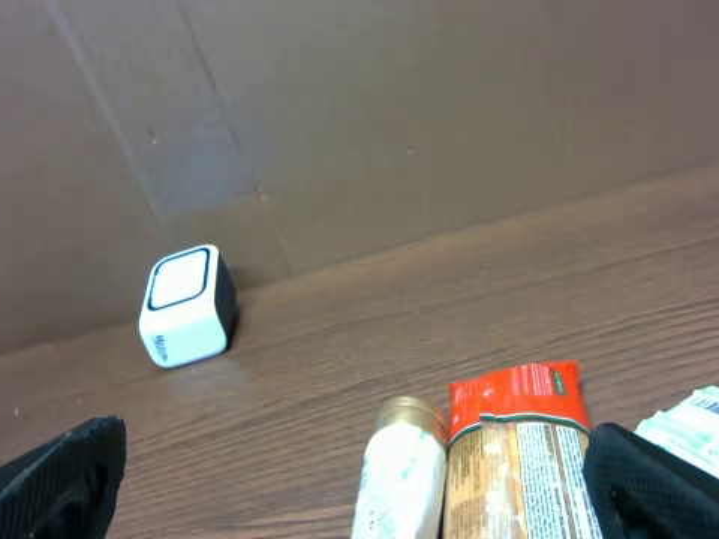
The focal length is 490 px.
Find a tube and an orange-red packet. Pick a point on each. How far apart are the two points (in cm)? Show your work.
Tube: pixel (405, 479), depth ≈ 25.7 cm
Orange-red packet: pixel (525, 440), depth ≈ 27.1 cm
Difference in the image plane ≈ 7.0 cm
Depth difference = 27.1 - 25.7 = 1.4 cm
Straight-line distance = sqrt(difference in the image plane^2 + depth difference^2) = sqrt(7.0^2 + 1.4^2) = 7.1 cm
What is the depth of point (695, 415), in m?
0.266
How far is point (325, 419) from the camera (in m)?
0.388
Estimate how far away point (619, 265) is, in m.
0.445
